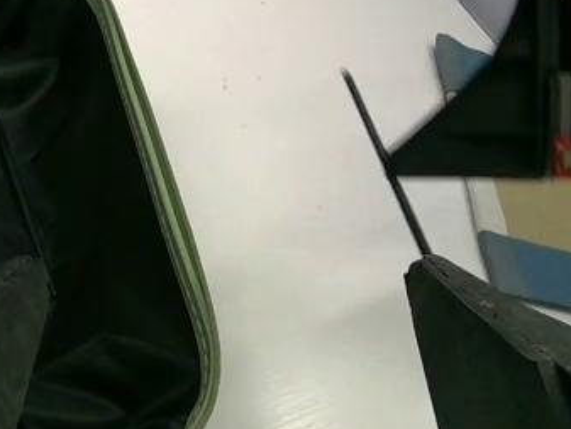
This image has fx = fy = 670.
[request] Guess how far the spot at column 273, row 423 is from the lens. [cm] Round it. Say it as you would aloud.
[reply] Forty-six centimetres.
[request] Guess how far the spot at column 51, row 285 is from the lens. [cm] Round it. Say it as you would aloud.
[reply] Forty-three centimetres.
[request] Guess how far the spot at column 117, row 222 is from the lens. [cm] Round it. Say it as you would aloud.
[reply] Forty-three centimetres.
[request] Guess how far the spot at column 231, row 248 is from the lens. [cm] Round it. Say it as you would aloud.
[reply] Fifty-three centimetres.
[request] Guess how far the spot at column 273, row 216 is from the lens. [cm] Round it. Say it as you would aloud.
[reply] Fifty-seven centimetres.
